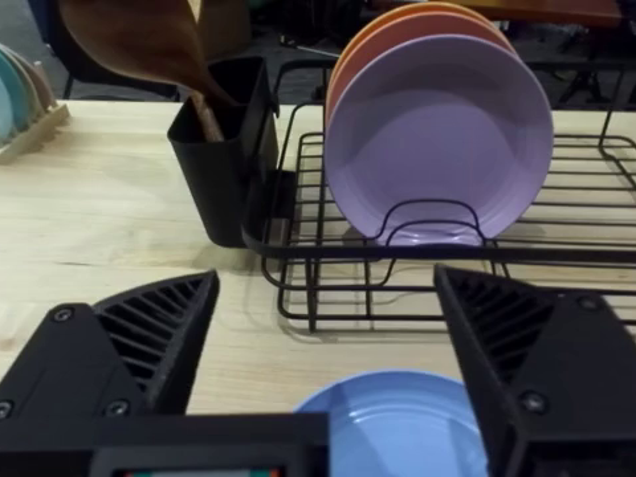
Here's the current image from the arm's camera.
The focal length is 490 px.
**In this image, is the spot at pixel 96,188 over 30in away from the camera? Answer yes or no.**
no

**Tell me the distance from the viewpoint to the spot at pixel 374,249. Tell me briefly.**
Looking through the camera, the spot at pixel 374,249 is about 11.2in away.

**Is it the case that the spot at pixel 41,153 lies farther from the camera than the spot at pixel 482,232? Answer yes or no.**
yes

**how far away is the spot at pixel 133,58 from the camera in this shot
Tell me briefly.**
The distance from the camera to the spot at pixel 133,58 is 11.5in.

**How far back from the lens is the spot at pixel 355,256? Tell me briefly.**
The estimated depth of the spot at pixel 355,256 from the camera is 11.2in.

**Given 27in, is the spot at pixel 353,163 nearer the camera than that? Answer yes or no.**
yes

